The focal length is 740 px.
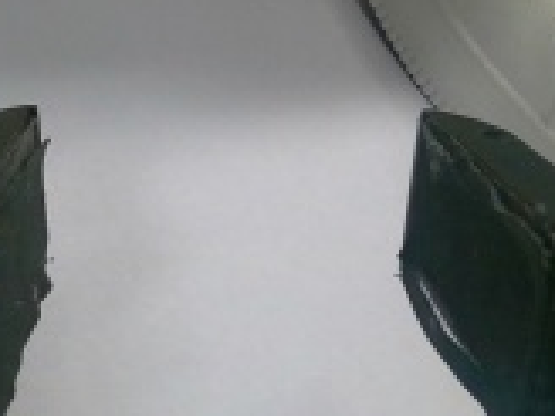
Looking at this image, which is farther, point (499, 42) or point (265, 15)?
point (499, 42)

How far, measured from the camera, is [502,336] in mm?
92

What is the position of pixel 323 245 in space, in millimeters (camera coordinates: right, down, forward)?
(12, 10, 210)

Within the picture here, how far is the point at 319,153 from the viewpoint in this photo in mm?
234

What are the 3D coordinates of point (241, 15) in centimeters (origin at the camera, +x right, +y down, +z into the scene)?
(-1.3, -6.6, 24.8)

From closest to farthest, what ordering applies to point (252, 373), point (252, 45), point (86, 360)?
point (86, 360) → point (252, 373) → point (252, 45)

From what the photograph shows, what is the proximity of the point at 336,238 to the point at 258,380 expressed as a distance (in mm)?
62

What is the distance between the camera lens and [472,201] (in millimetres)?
97

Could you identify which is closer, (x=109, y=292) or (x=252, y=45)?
(x=109, y=292)

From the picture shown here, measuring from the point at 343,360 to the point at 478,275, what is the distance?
9.9 centimetres

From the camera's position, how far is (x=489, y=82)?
29.5 cm

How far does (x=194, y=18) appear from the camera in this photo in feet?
0.74

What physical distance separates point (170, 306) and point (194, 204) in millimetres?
32

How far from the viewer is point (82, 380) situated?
5.32 inches

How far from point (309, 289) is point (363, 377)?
0.03 meters

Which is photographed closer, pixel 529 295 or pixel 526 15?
pixel 529 295

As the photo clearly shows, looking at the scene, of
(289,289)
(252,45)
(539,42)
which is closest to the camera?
(289,289)

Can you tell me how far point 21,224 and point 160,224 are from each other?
3.12 inches

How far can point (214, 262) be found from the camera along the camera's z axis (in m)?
0.18

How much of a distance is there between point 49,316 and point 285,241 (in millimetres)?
78

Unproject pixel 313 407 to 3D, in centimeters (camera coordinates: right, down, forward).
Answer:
(0.7, 4.6, 17.4)

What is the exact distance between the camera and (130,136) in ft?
0.59

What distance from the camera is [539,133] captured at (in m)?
0.29
